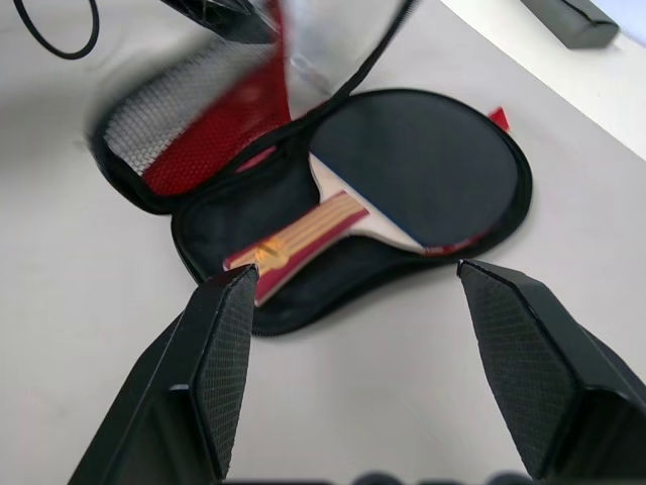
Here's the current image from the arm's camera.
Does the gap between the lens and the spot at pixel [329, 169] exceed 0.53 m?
No
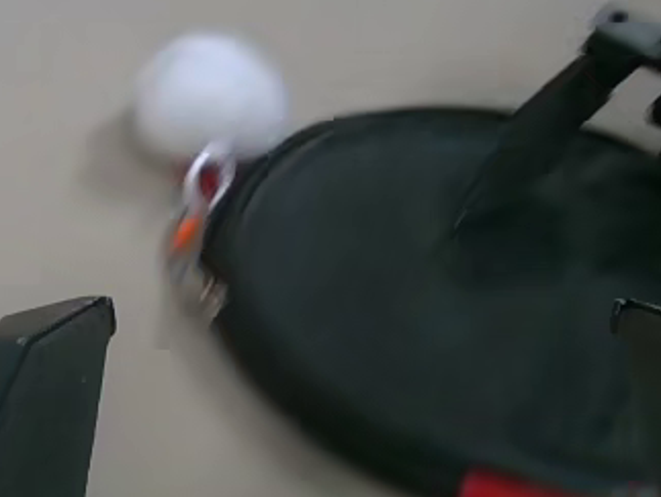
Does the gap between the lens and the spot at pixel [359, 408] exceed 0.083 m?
Yes
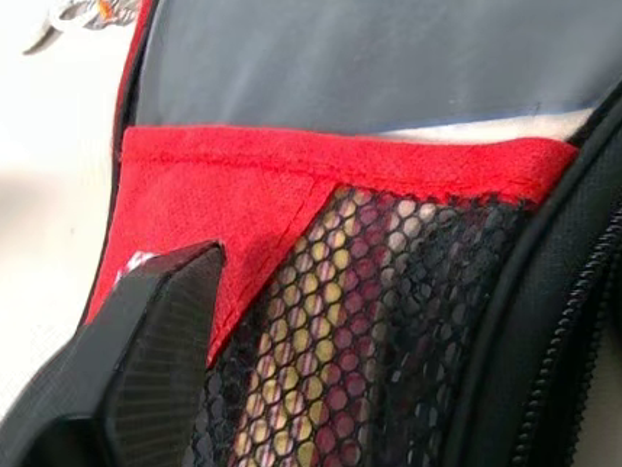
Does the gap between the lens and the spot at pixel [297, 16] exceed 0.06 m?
Yes
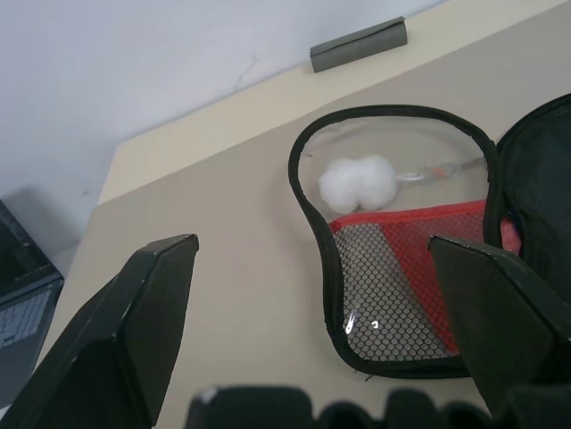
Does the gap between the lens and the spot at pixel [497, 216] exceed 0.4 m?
No
